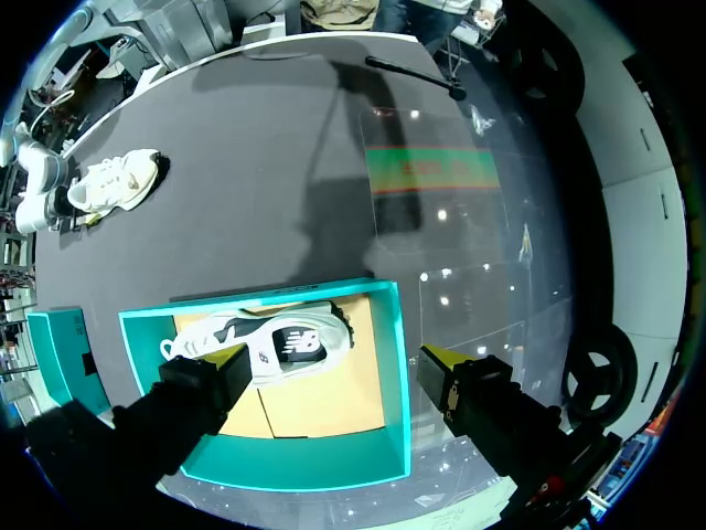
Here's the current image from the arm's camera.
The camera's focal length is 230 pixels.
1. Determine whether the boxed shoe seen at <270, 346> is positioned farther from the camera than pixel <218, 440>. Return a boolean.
False
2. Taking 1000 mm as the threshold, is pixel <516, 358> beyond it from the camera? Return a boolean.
False
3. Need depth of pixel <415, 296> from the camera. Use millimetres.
378 mm.
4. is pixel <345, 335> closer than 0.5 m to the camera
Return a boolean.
True
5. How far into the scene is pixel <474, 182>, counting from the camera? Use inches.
15.6 in.
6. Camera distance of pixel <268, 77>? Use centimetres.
37.0 cm.
